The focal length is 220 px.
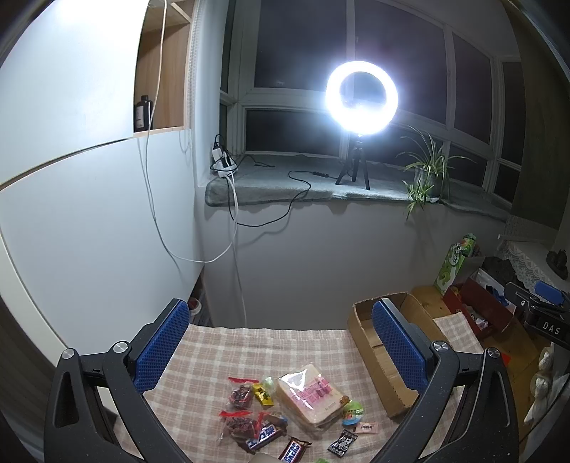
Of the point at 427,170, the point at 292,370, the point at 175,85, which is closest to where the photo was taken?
the point at 292,370

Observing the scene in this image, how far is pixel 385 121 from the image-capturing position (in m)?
0.64

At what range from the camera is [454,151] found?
4.253 ft

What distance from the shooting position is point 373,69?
0.54 meters

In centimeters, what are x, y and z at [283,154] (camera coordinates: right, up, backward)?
(1.7, 55.5, -139.9)

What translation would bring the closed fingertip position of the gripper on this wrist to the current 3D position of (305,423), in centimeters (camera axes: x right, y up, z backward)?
(3.9, -25.2, -11.3)

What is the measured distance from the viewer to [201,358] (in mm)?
359

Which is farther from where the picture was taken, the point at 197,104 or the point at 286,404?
the point at 197,104

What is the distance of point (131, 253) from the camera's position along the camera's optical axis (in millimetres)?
357

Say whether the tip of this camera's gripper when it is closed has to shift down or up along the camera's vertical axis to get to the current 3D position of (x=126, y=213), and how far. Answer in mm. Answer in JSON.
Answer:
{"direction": "up", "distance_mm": 79}

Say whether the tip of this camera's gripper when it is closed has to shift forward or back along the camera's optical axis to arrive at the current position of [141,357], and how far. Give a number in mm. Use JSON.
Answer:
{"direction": "back", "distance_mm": 71}

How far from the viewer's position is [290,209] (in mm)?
741

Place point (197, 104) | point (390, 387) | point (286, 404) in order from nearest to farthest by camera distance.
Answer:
1. point (390, 387)
2. point (286, 404)
3. point (197, 104)

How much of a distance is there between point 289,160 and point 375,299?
939mm

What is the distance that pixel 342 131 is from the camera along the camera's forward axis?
4.291ft

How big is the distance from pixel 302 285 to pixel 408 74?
1.63 m

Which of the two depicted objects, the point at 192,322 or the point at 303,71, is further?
the point at 303,71

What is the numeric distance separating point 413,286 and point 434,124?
4.142 ft

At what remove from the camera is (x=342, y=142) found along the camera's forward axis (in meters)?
1.34

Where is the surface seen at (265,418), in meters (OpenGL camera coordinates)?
(-0.023, -0.280, -0.251)

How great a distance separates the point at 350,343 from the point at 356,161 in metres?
0.61

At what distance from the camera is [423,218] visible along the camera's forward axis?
75.3 centimetres

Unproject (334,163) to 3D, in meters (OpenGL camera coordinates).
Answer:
(0.308, 0.422, -1.190)

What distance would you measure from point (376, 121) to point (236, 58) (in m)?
1.02

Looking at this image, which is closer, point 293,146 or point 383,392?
point 383,392

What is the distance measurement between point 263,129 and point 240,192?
0.83 m

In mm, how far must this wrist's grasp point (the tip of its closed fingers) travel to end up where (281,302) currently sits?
838
